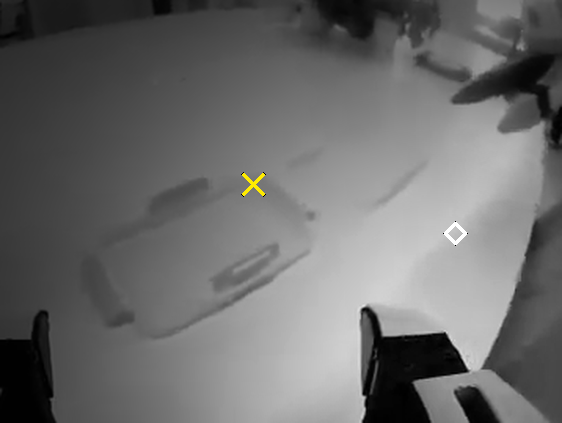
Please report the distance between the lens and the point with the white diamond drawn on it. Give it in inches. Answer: 13.4
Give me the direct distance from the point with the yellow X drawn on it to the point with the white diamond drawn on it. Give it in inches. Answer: 9.3
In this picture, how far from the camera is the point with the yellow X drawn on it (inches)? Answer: 13.7
